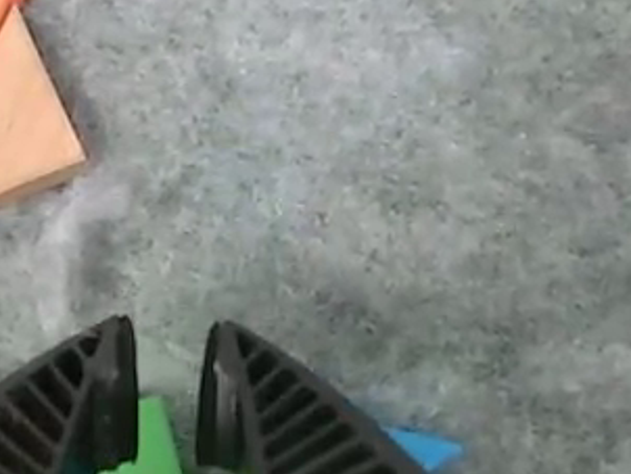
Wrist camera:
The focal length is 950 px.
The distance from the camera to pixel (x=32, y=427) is 11 cm.
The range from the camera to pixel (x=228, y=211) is 18 cm.
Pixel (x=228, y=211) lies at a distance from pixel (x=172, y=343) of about 3 cm.
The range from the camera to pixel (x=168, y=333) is 17 cm.
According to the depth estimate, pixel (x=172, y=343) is 17 cm from the camera.
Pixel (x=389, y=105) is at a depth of 19 cm.
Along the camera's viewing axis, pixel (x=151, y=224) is 18 cm out.
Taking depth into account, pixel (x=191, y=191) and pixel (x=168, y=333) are 3 cm apart.
